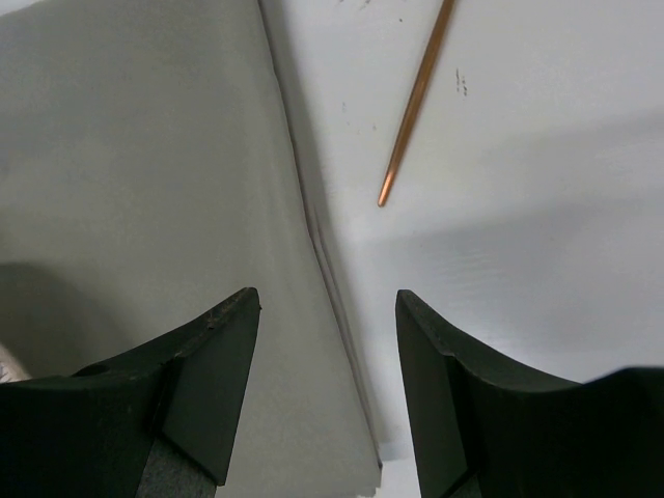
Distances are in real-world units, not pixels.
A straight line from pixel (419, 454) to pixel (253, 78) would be 22.9 cm long.
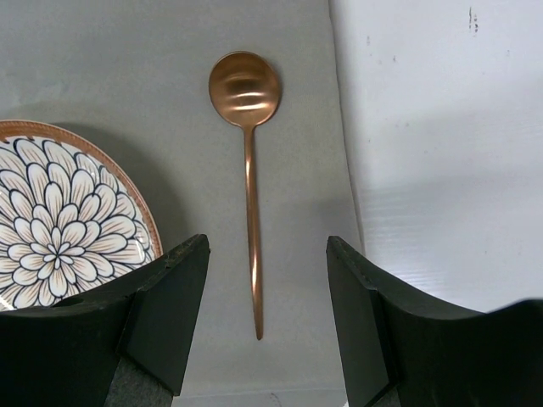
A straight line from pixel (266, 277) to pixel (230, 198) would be 6.7 cm long.
